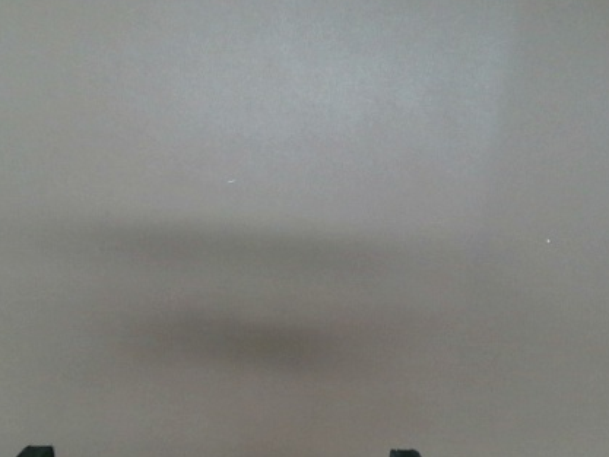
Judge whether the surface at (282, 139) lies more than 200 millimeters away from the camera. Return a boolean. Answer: true
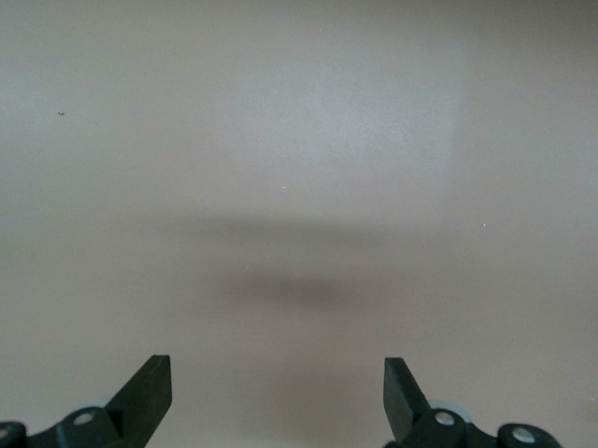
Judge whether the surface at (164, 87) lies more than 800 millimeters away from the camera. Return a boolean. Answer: false
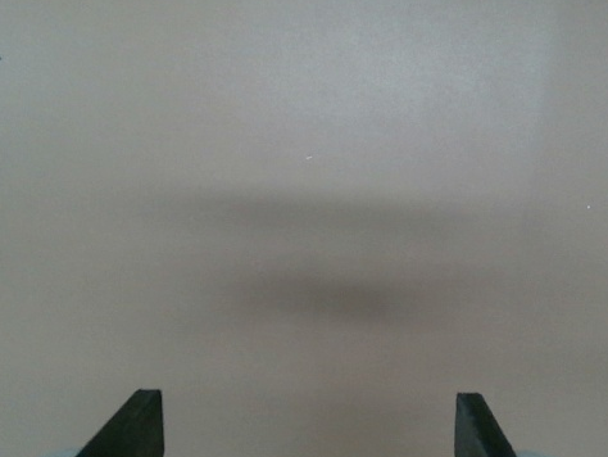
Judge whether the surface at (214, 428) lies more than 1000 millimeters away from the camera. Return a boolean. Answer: false
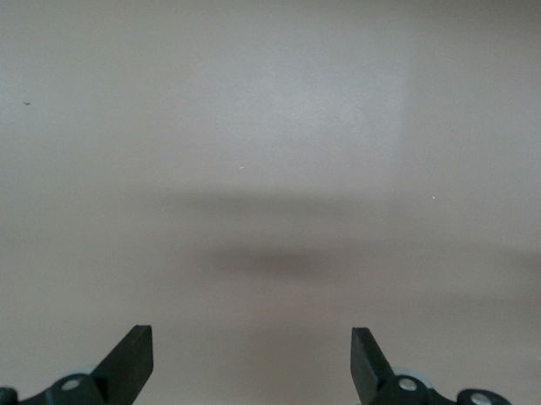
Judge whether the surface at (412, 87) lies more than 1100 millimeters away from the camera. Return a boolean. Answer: false
